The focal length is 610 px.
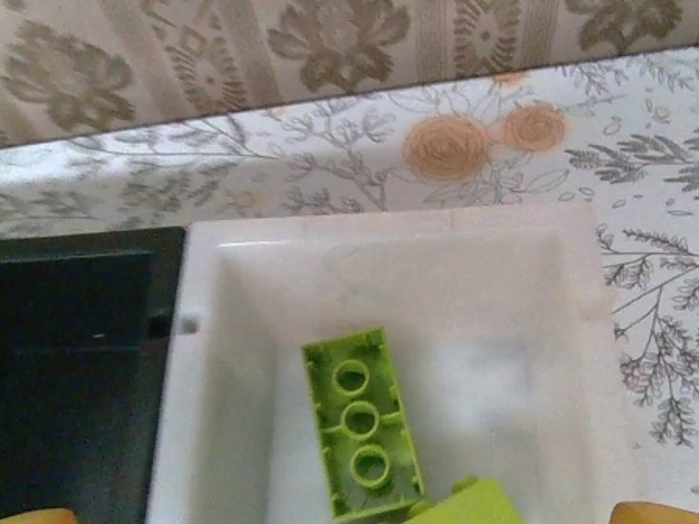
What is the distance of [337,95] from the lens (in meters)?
0.34

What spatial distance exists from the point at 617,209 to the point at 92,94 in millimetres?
266

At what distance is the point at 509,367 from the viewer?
0.758ft

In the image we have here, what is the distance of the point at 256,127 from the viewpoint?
0.31 meters

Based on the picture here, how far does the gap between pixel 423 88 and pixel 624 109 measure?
9.5 cm

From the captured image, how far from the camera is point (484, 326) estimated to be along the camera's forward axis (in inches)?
8.79

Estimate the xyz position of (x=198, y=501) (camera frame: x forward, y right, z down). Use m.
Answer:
(0.155, -0.040, 0.063)

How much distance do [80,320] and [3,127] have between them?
0.17 meters

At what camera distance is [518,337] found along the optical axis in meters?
0.23

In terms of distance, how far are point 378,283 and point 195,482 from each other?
0.08m

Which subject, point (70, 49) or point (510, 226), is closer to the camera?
point (510, 226)

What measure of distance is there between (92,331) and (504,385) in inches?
6.50

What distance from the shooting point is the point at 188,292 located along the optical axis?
0.591 ft

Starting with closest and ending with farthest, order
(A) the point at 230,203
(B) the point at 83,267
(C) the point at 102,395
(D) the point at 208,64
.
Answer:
(B) the point at 83,267 → (C) the point at 102,395 → (A) the point at 230,203 → (D) the point at 208,64

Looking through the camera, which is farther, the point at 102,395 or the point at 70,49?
the point at 70,49

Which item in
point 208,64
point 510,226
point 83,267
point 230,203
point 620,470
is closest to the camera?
point 620,470

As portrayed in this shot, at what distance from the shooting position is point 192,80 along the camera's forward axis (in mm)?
321

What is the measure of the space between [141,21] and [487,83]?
16.8cm

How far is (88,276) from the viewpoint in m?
0.20

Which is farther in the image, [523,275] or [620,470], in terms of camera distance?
[523,275]

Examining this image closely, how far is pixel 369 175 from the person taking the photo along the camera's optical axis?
0.29 m

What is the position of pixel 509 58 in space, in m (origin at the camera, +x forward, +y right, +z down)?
(0.322, 0.082, -0.104)

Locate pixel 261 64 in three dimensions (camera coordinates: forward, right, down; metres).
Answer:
(0.316, -0.045, -0.100)
